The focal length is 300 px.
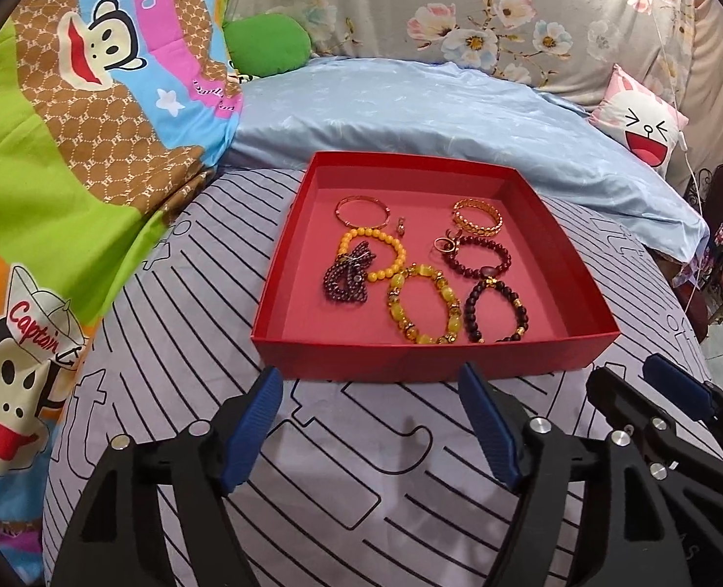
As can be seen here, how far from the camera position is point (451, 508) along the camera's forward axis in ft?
0.441

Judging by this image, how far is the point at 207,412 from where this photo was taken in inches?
6.59

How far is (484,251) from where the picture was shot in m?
0.272

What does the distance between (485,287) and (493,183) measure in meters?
0.160

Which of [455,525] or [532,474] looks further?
[455,525]

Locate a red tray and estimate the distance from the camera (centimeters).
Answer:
[417, 357], 15.7 centimeters

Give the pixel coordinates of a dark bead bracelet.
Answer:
(496, 311)

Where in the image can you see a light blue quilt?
[456,115]

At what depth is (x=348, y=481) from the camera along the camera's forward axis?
5.78 inches

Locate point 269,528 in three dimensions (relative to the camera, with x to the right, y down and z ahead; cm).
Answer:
(-5.2, 13.2, 12.4)

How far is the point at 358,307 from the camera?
0.226 m

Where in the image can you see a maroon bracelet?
(476, 259)

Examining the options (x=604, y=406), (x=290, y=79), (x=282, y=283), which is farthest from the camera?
(x=290, y=79)

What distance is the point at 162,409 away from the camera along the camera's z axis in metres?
0.163

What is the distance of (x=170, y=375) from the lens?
7.10 inches

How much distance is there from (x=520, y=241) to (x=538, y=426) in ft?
0.873

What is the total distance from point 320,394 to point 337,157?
0.247m

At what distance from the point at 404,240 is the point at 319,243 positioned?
0.080 metres

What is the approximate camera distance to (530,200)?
27.6 centimetres

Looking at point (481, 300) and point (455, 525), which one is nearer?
point (455, 525)

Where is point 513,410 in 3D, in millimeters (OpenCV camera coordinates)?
(45, 36, 78)

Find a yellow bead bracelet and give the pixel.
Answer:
(372, 253)

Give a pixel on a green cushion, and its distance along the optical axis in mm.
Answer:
[265,44], 689 mm
